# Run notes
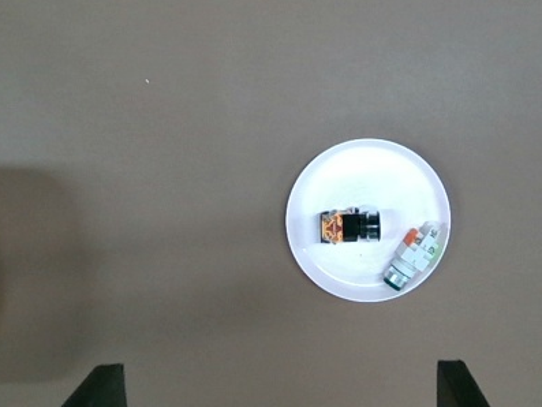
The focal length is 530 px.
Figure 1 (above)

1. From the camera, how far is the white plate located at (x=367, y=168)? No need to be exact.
60 cm
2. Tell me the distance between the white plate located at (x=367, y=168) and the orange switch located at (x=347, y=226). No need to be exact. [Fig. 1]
7 cm
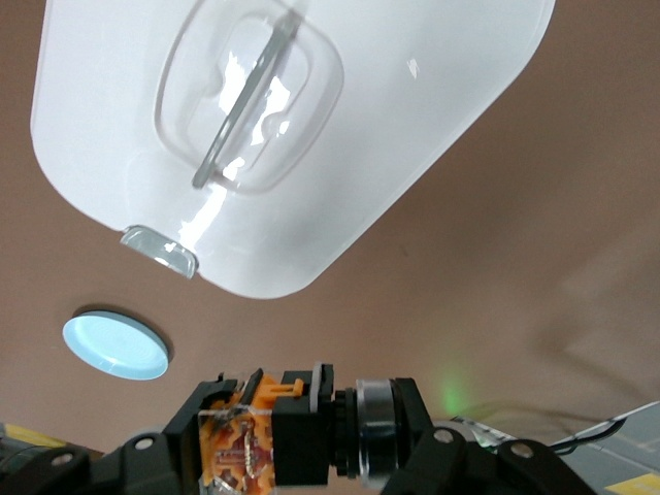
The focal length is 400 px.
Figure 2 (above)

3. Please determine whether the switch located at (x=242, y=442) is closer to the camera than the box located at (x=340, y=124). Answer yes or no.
Yes
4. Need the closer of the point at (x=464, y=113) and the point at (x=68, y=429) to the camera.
The point at (x=464, y=113)
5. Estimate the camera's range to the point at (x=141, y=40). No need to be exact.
23 cm
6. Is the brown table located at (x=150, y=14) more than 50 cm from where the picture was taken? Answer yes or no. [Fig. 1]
Yes
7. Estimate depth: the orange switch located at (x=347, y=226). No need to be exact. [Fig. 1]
58 cm
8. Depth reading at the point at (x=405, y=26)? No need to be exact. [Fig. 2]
21 cm
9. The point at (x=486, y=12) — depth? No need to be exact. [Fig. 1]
57 cm
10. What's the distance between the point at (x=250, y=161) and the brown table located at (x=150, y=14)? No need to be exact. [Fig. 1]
20 cm
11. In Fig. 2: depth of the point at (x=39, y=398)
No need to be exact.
92 cm
